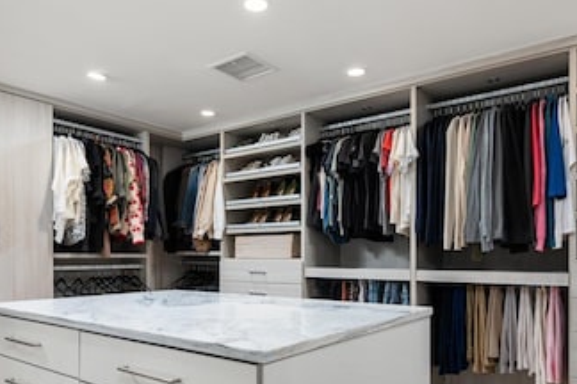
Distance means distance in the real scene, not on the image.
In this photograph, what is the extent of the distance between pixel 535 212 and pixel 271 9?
173 centimetres

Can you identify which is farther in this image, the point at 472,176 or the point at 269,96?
the point at 269,96

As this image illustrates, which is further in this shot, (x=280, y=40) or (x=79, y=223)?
(x=79, y=223)

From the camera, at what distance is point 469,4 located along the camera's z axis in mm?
2291

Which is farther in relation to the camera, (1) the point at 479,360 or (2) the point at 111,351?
(1) the point at 479,360

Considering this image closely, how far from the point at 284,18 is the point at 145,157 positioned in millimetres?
2043

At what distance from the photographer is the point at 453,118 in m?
3.03

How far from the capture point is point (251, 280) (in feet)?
12.2

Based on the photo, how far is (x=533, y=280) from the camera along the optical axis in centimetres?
253

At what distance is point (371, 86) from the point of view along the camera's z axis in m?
3.32

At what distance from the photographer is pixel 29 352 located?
1607 mm

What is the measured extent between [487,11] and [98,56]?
2038 mm

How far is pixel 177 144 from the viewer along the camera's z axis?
15.5 ft

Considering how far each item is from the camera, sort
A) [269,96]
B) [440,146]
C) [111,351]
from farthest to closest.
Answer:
[269,96] > [440,146] > [111,351]

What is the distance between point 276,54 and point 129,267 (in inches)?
90.1

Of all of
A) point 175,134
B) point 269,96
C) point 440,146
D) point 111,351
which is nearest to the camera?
point 111,351

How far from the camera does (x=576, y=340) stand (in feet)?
7.60

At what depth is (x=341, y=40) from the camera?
263cm

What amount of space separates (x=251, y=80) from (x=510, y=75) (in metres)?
1.57

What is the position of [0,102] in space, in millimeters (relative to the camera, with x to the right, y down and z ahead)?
(-1893, -573, 3104)

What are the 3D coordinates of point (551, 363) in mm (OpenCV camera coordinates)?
(1407, 934, 2484)

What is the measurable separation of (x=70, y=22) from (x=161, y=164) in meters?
2.31

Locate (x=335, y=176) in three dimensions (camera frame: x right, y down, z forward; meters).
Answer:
(0.32, -0.09, 3.38)
